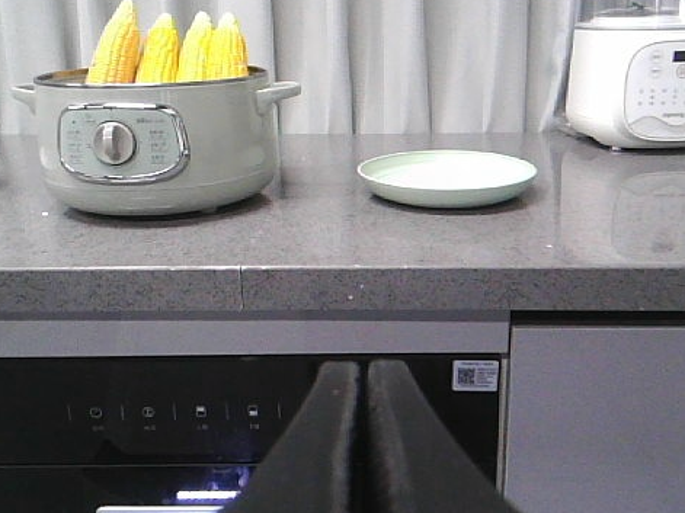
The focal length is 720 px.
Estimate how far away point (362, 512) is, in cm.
10.7
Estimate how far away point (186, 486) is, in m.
0.68
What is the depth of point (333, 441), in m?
0.09
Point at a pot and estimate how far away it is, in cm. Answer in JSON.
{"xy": [153, 148], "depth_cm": 67.2}
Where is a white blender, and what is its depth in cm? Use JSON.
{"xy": [653, 61], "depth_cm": 94.9}
